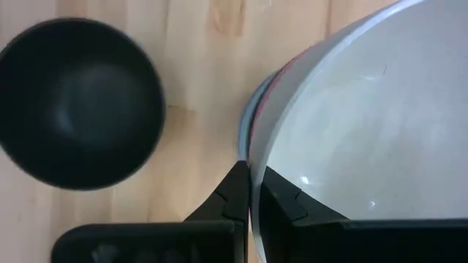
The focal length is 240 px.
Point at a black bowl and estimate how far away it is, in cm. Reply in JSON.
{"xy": [82, 98], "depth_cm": 25.2}
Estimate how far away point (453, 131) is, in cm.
13.4
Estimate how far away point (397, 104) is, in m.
0.134
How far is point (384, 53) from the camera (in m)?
0.116
